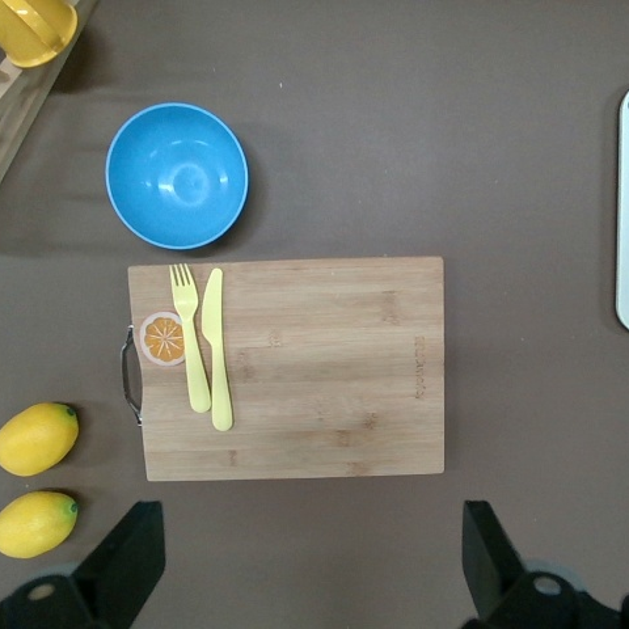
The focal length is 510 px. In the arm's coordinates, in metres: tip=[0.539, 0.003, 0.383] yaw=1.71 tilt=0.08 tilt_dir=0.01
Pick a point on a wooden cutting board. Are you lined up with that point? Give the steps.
Wooden cutting board: at (334, 341)
Spot straight below the gripper: (340, 320)
Error right in the picture ≈ -0.006 m
Error up in the picture ≈ -0.022 m
Picture right, in the arm's axes = (cos(yaw), sin(yaw)) = (cos(1.71), sin(1.71)) = (-0.139, 0.990)
Picture up, in the arm's axes = (-sin(yaw), cos(yaw)) = (-0.990, -0.139)
Move = error right × picture right + error up × picture up = -0.006 × (-0.139, 0.990) + (-0.022) × (-0.990, -0.139) = (0.023, -0.003) m
Target = tip + move = (0.539, 0.003) + (0.023, -0.003) = (0.562, 0.000) m
Distance to move = √(0.023² + (-0.003)²) = 0.023 m
Lined up (within 0.02 m)? 0.023 ≥ 0.02, so no
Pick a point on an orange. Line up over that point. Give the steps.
Orange: at (163, 343)
Spot straight below the gripper: (340, 320)
Error right in the picture ≈ -0.188 m
Error up in the picture ≈ -0.020 m
Picture right, in the arm's axes = (cos(yaw), sin(yaw)) = (cos(1.71), sin(1.71)) = (-0.139, 0.990)
Picture up, in the arm's axes = (-sin(yaw), cos(yaw)) = (-0.990, -0.139)
Move = error right × picture right + error up × picture up = -0.188 × (-0.139, 0.990) + (-0.020) × (-0.990, -0.139) = (0.046, -0.183) m
Target = tip + move = (0.539, 0.003) + (0.046, -0.183) = (0.585, -0.180) m
Distance to move = √(0.046² + (-0.183)²) = 0.189 m
Already lined up (within 0.02 m)? 0.189 ≥ 0.02, so no
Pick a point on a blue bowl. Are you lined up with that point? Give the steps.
Blue bowl: at (177, 171)
Spot straight below the gripper: (340, 320)
Error right in the picture ≈ -0.162 m
Error up in the picture ≈ 0.158 m
Picture right, in the arm's axes = (cos(yaw), sin(yaw)) = (cos(1.71), sin(1.71)) = (-0.139, 0.990)
Picture up, in the arm's axes = (-sin(yaw), cos(yaw)) = (-0.990, -0.139)
Move = error right × picture right + error up × picture up = -0.162 × (-0.139, 0.990) + 0.158 × (-0.990, -0.139) = (-0.134, -0.182) m
Target = tip + move = (0.539, 0.003) + (-0.134, -0.182) = (0.405, -0.179) m
Distance to move = √((-0.134)² + (-0.182)²) = 0.226 m
Lined up (within 0.02 m)? 0.226 ≥ 0.02, so no
